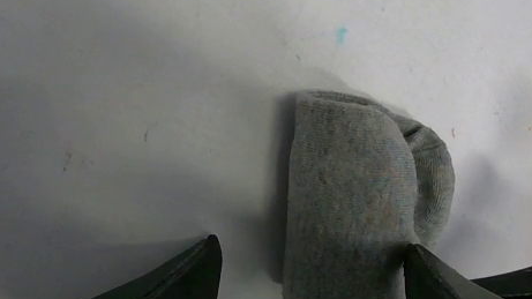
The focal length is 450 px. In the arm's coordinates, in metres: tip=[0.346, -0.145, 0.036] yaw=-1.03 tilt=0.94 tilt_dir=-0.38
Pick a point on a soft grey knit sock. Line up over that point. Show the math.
Soft grey knit sock: at (371, 189)
Spot straight below the gripper: (298, 245)
Gap right in the image: about 0.019 m
Gap up in the image: about 0.019 m
Image right, in the arm's axes = (cos(yaw), sin(yaw)) = (cos(-1.03), sin(-1.03)) = (0.515, -0.857)
Image up, in the arm's axes = (-sin(yaw), cos(yaw)) = (0.857, 0.515)
Move = gap right * image right + gap up * image up = 0.019 * (0.515, -0.857) + 0.019 * (0.857, 0.515) = (0.026, -0.006) m
Goal = tip + move = (0.346, -0.145) + (0.026, -0.006) = (0.372, -0.151) m
Distance to move = sqrt(0.026^2 + (-0.006)^2) = 0.027 m
Lined up before the move (within 0.02 m)? 0.027 >= 0.02, so no
